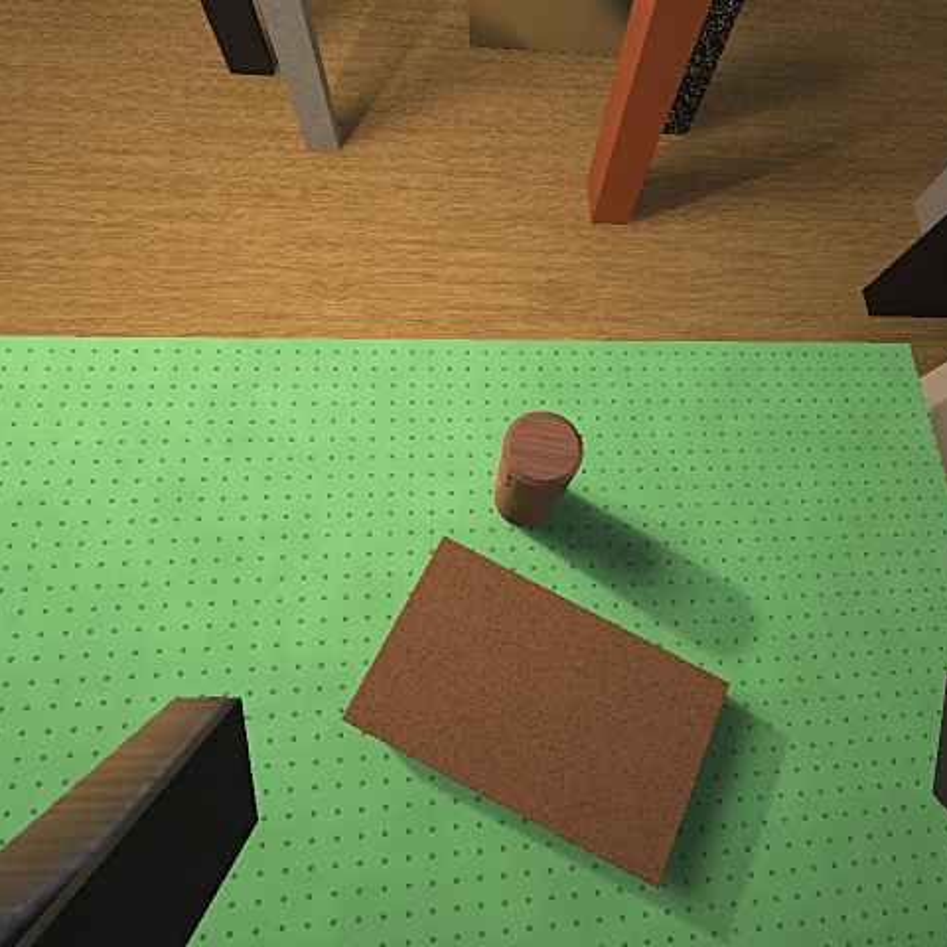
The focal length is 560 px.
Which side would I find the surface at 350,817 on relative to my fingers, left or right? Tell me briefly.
My answer: left.
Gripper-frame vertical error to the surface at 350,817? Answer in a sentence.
It's 264 millimeters down.
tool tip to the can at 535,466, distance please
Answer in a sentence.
The gap is 275 millimeters.
